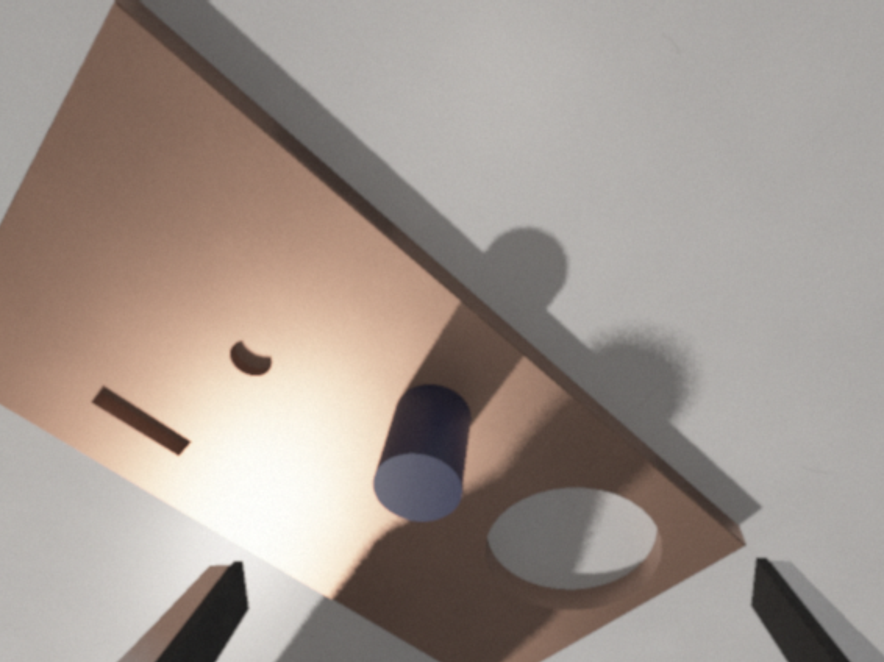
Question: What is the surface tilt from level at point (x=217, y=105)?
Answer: about 1 deg

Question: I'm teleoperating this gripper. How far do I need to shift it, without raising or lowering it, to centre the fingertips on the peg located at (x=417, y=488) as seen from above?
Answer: about 2.5 cm

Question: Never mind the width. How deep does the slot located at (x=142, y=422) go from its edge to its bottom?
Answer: about 0.5 cm

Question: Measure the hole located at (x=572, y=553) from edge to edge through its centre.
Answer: about 5.2 cm

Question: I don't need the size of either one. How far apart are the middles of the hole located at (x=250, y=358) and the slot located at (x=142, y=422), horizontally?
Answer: about 4.0 cm

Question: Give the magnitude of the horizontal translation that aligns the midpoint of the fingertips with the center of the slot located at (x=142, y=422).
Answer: about 10.0 cm

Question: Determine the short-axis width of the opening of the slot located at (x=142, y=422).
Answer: about 0.8 cm

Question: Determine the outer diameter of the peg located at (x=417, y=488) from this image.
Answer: about 2.0 cm

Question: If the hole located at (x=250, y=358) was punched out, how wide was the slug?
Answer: about 1.1 cm

